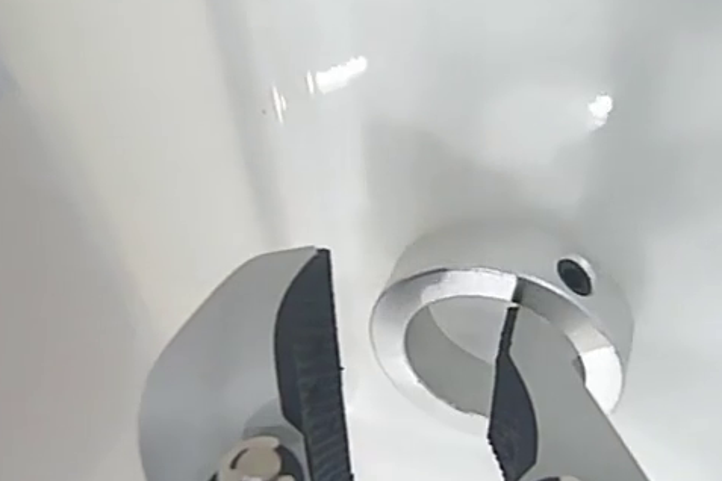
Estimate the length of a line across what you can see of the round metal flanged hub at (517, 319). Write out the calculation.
Actual size ≈ 4.9 cm
Endpoints: (371, 331), (630, 311)
Size in the image = √((630 − 371)² + (331 − 311)²) = 260 px
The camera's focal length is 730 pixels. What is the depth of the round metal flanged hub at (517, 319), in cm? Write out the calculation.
Distance from the camera = focal length × actual size / size in the image = 730 × 4.9 / 260 = 13.8 cm
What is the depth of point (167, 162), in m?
0.15
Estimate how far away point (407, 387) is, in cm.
14.9
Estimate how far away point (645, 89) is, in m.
0.10
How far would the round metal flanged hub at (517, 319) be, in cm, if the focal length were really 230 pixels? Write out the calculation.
Distance from the camera = focal length × actual size / size in the image = 230 × 4.9 / 260 = 4.3 cm
